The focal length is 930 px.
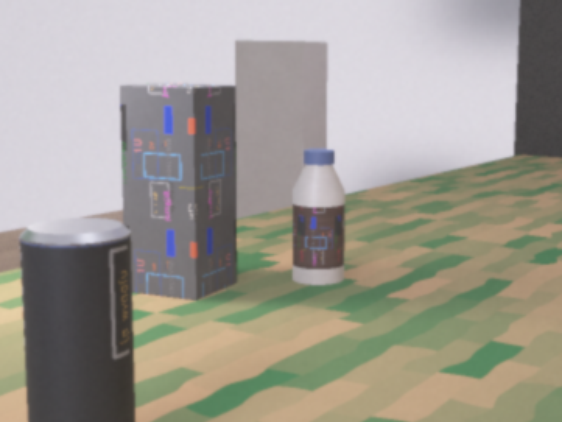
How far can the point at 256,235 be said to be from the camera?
1.150 metres

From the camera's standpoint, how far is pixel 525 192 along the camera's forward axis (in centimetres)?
151.0

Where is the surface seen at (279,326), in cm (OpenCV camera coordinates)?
(-0.1, 9.5, 77.2)

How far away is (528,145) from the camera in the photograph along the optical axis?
2.069 metres

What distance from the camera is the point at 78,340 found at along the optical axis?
0.468m

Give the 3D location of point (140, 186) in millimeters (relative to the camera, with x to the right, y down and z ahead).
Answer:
(-125, -22, 862)

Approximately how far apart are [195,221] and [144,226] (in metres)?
0.055

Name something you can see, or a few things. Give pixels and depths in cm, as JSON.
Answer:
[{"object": "can", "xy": [78, 354], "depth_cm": 46.9}, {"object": "box", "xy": [179, 187], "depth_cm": 84.3}, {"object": "bottle", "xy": [318, 221], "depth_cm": 89.7}]

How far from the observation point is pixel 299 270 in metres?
0.913

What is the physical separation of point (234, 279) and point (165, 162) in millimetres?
139

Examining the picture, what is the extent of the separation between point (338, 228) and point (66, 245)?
473 millimetres

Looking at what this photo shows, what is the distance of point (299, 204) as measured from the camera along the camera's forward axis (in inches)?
35.55

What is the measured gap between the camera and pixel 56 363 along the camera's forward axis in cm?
47.0

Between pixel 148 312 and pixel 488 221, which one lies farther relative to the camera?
pixel 488 221

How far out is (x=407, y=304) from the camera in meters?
0.834

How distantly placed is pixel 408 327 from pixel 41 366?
0.364 m
